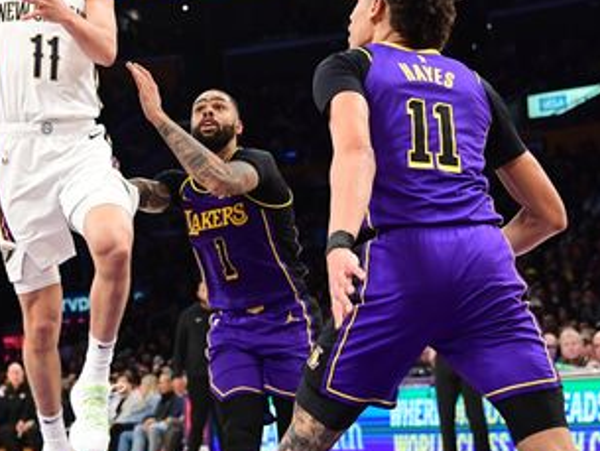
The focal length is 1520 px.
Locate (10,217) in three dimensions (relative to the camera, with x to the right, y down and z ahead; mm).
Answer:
(-1152, -27, 6016)

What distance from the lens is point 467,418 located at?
15425 mm

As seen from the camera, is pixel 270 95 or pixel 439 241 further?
pixel 270 95

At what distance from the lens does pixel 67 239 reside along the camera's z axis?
6.03m

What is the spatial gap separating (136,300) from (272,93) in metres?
7.88

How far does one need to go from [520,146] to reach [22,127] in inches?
75.7

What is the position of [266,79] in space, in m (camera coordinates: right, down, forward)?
(-0.89, -3.92, 41.14)

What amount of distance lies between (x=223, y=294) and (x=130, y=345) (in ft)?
74.5

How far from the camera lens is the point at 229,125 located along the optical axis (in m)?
7.31

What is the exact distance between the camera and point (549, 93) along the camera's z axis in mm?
34795

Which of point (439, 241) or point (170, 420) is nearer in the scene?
point (439, 241)

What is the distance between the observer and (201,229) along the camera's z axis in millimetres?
7326

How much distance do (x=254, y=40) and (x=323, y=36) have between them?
8.95ft

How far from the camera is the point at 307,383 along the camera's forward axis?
5.20 meters

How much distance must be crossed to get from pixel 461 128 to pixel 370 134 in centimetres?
34

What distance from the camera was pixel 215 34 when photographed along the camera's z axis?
1660 inches

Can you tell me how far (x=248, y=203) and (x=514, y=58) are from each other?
102 feet

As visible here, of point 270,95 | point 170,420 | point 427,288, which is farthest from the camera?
point 270,95

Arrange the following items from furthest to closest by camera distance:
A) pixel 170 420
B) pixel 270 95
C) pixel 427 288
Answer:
pixel 270 95 → pixel 170 420 → pixel 427 288

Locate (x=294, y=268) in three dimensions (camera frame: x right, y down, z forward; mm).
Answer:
(-31, 207, 7398)

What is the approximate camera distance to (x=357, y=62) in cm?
509

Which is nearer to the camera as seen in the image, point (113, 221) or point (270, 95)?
point (113, 221)

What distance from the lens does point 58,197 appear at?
5.99 m
